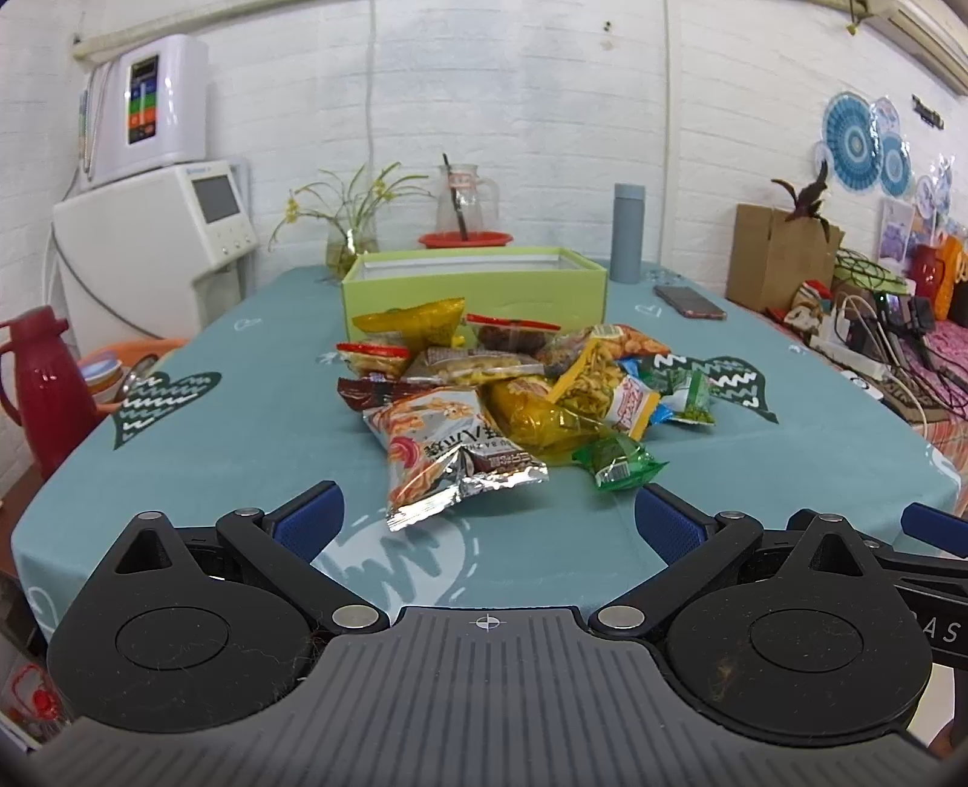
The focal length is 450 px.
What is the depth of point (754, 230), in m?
0.911
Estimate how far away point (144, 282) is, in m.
0.683
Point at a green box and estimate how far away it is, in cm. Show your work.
Pixel: (519, 283)
Endpoints: (343, 297), (606, 285)
Size in pixels = √((606 - 343)² + (297 - 285)²) = 263 px
Physical size ≈ 27.7 cm
Depth = focal length · physical size / size in pixels = 450 · 27.7 / 263 = 47.4 cm
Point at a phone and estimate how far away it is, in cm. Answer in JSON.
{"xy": [687, 301], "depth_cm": 67.3}
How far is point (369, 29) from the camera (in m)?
0.730
